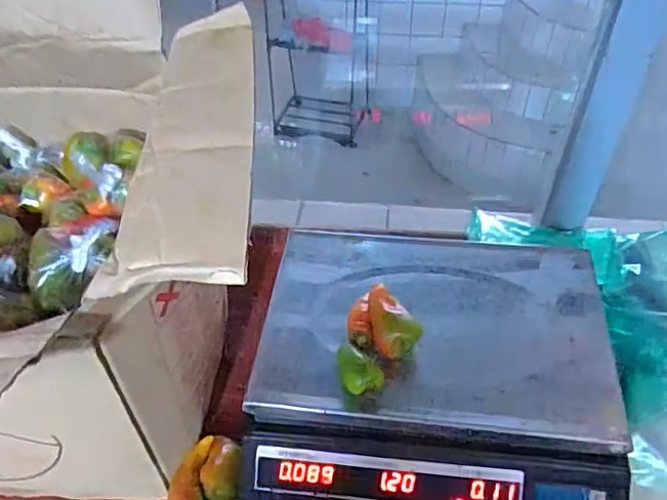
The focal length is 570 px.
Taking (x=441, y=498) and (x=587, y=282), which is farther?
(x=587, y=282)

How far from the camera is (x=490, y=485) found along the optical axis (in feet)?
1.660

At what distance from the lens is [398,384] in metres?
0.537

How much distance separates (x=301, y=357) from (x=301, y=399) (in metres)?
0.040

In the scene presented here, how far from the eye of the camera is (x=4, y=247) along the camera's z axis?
1.879 feet

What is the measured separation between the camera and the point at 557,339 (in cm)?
55.6

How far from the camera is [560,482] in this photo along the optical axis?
1.625 feet

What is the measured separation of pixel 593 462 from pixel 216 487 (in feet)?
1.116

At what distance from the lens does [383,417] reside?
52.4 centimetres

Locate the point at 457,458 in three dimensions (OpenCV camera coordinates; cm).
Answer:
(11.0, 18.6, 51.2)

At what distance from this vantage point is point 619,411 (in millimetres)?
503

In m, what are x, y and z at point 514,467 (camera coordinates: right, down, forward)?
(0.158, 0.190, 0.501)

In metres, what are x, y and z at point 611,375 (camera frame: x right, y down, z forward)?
(0.254, 0.115, 0.525)

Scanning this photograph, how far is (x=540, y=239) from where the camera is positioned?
761 mm

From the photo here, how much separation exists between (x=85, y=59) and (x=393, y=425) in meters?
0.468

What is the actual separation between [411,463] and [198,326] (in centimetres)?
22.8

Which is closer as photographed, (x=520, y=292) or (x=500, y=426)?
(x=500, y=426)

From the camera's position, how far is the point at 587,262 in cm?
61.4

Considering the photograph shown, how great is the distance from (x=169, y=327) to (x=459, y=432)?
27.1 centimetres

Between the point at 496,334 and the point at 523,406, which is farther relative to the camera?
the point at 496,334

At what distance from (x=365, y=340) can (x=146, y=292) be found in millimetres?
210
